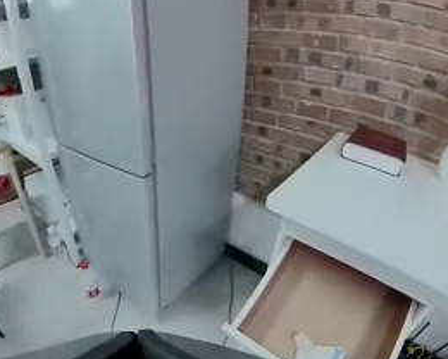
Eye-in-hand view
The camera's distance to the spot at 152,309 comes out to 100.9 centimetres.
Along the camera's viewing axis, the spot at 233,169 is 120.0 centimetres out.
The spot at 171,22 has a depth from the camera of 60.8 centimetres.
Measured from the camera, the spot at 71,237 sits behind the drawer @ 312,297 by 53.1 centimetres.
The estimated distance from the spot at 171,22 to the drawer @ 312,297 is 74.9 centimetres.
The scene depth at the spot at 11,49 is 85.0 centimetres.
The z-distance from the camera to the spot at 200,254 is 120.9 centimetres.
